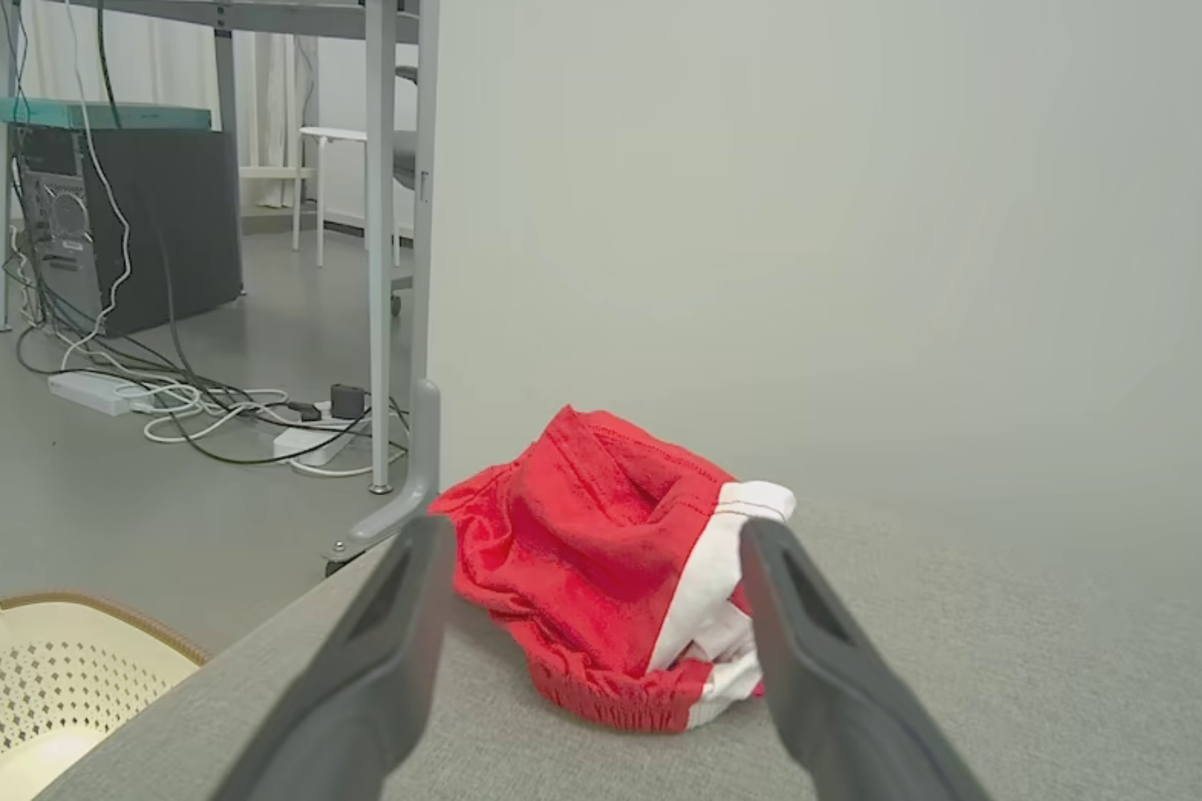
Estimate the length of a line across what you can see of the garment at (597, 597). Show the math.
Actual span ≈ 12.1 cm
Edges: (553, 703), (663, 442)
Apparent span = √((663 − 553)² + (703 − 442)²) = 283 px
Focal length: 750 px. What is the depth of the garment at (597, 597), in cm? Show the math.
Distance from the camera = focal length × actual span ÷ apparent span = 750 × 12.1 ÷ 283 = 32.1 cm
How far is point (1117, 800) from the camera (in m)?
0.28
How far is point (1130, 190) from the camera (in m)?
0.64
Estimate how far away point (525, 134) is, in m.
0.85
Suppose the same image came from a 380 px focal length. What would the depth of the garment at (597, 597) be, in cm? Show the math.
Distance from the camera = focal length × actual span ÷ apparent span = 380 × 12.1 ÷ 283 = 16.2 cm
